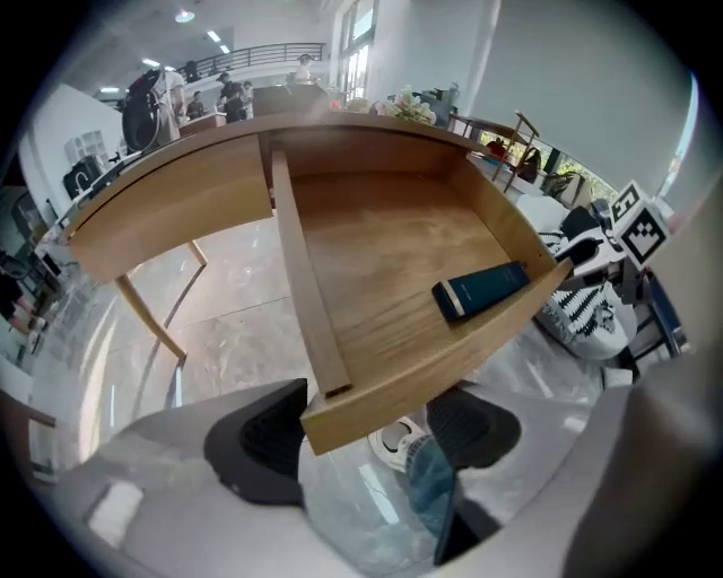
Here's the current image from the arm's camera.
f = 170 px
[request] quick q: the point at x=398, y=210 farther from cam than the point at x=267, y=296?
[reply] no
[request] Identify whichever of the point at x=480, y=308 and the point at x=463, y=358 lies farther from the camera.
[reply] the point at x=480, y=308
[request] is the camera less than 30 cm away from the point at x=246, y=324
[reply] no
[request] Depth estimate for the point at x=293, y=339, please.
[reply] roughly 42.5 cm
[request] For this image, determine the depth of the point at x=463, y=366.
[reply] roughly 7.7 cm
